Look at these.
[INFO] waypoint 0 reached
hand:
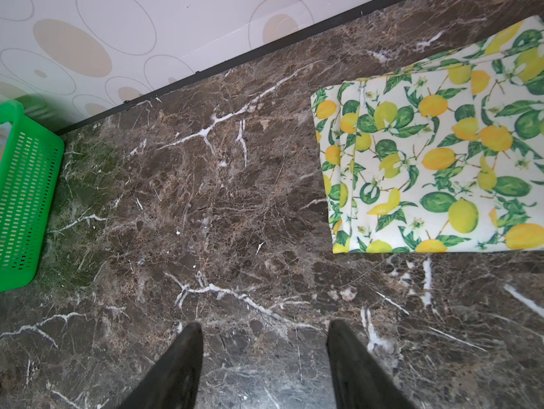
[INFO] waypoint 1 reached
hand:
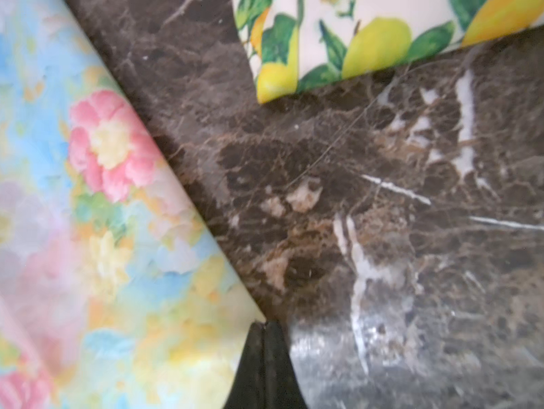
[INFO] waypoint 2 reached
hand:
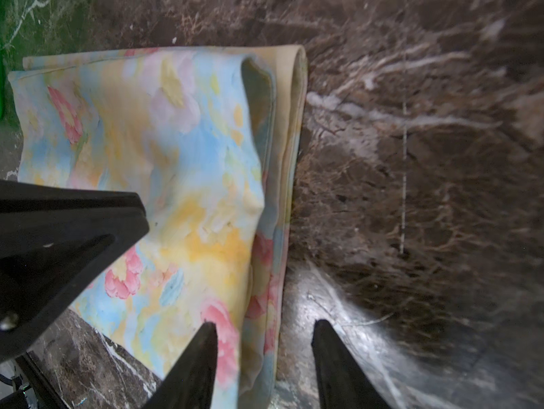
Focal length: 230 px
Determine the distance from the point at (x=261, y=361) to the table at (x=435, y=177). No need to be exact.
Straight line: 5 inches.
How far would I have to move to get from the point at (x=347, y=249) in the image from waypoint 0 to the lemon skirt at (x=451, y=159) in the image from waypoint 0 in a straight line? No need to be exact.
Best guess: 5 inches.
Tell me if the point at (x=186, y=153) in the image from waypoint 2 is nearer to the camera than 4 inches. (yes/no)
No
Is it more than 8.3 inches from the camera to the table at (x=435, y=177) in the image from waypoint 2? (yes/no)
No
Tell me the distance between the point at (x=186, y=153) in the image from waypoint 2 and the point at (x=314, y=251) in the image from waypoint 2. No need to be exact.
Roughly 3 inches in a straight line.
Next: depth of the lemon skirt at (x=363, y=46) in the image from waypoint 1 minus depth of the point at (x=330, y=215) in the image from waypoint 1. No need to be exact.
Estimated -1 inch.
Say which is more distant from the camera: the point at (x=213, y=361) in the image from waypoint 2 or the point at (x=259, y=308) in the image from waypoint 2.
The point at (x=259, y=308) in the image from waypoint 2, I'd say.
